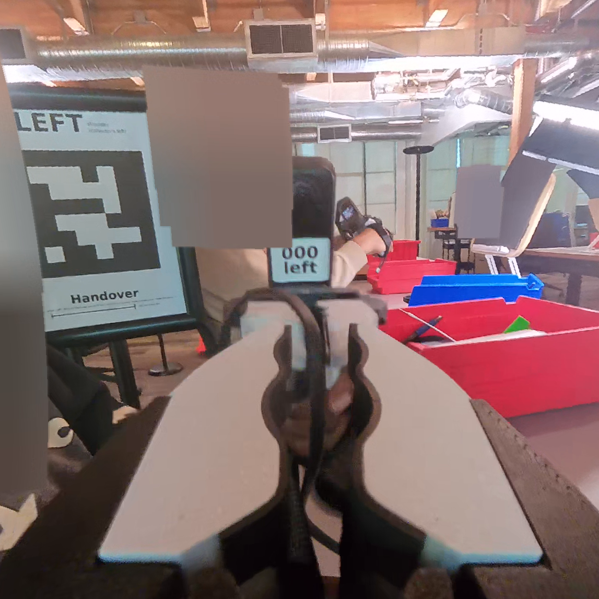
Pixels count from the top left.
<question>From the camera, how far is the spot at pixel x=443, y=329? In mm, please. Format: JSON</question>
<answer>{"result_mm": 650}</answer>
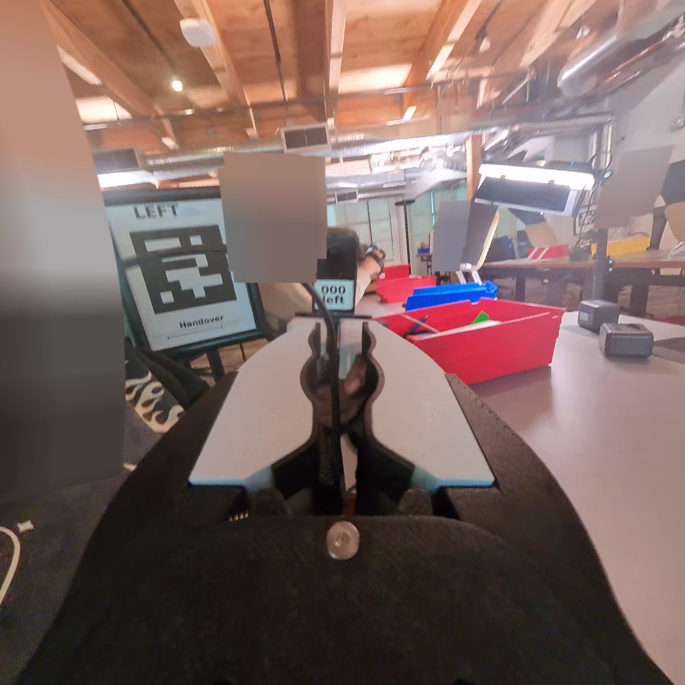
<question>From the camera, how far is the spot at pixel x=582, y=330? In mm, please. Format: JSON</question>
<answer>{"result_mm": 672}</answer>
